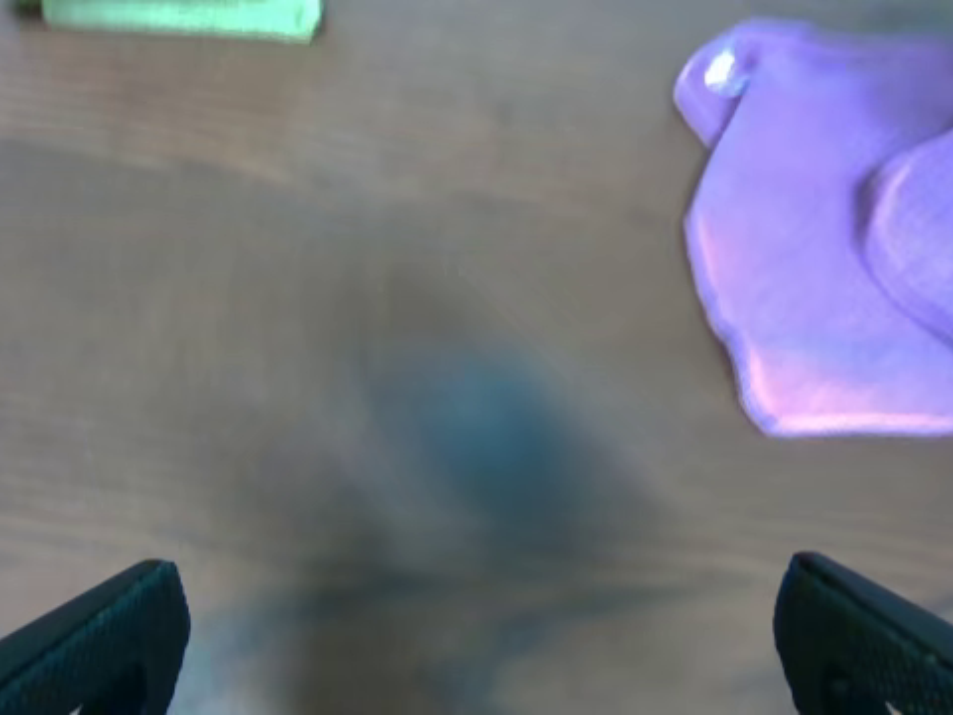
Prompt: The cloth near (858, 221), left of the hand or right of it?
Response: Right.

Prompt: What's the distance from my viewpoint to the cloth near (858, 221)? No need to be exact.
Response: About 368 mm.

